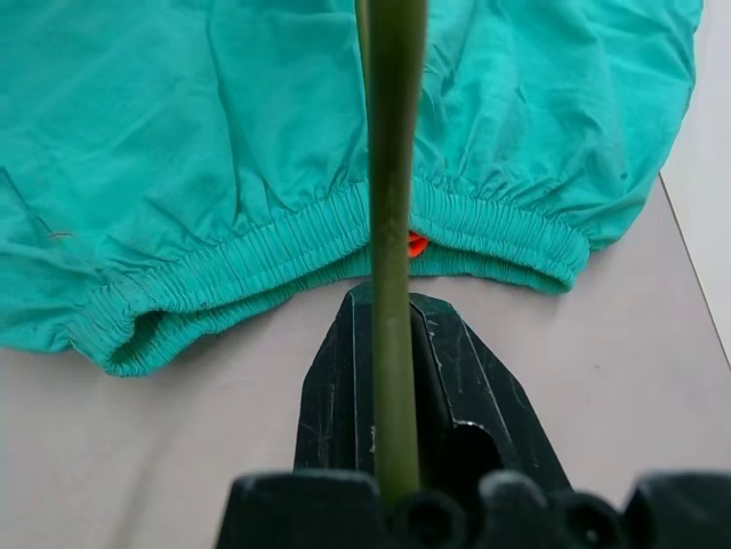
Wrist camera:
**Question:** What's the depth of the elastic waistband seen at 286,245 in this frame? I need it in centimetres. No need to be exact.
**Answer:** Roughly 17 centimetres.

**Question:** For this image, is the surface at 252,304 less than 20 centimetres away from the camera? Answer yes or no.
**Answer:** Yes

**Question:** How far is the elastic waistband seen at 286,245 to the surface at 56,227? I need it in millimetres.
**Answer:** Around 90 millimetres.

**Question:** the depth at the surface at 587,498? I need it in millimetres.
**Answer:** It's 50 millimetres away.

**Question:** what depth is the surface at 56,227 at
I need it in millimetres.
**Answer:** 170 millimetres from the camera.

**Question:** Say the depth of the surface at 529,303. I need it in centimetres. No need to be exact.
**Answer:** 21 centimetres.

